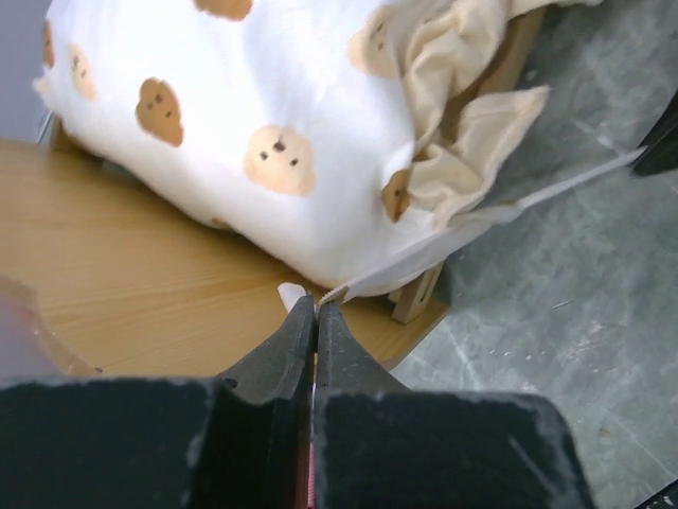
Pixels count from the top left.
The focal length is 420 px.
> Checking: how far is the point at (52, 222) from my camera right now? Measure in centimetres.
22
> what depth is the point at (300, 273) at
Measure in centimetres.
26
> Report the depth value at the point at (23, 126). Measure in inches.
22
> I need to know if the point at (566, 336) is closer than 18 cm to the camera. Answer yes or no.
no
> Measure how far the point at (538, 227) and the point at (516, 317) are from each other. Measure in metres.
0.07
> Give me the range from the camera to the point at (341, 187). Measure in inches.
8
